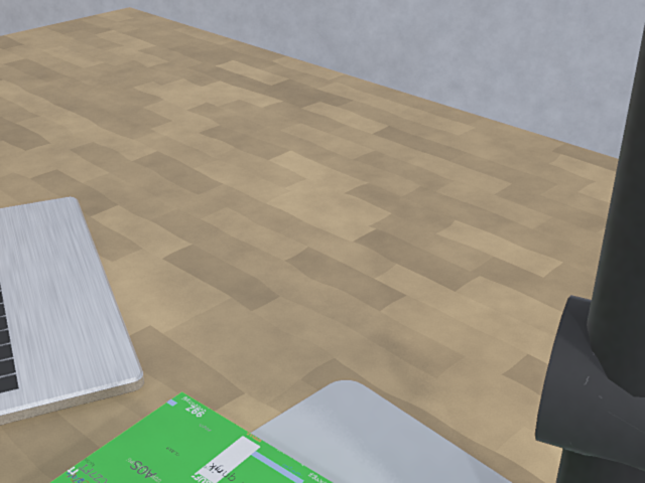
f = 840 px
(1) How far off is the surface at (38, 226) from whoever took this picture?
A: 173 cm
B: 116 cm
C: 77 cm
D: 258 cm
Solution: C
(2) How far off is the surface at (104, 481) from whoever took this picture?
A: 137 cm
B: 78 cm
C: 44 cm
Solution: C
(3) How far off is the surface at (15, 223) from whoever took this picture?
A: 165 cm
B: 78 cm
C: 740 cm
D: 349 cm
Solution: B
